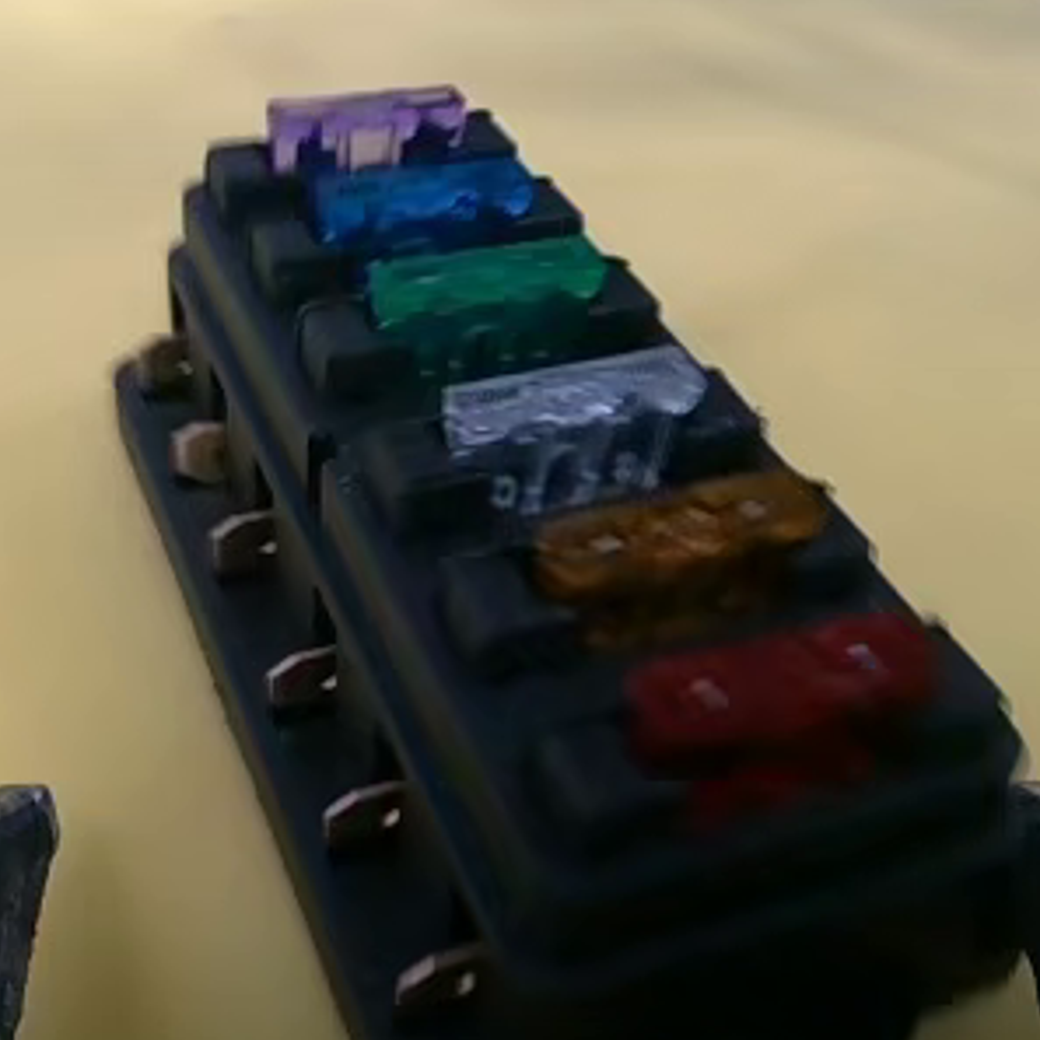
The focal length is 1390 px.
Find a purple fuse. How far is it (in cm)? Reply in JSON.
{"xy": [365, 131], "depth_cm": 13.7}
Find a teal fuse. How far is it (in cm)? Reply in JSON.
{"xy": [505, 306], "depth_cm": 11.8}
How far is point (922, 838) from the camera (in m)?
0.09
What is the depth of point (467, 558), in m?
0.10
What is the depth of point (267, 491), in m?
0.13
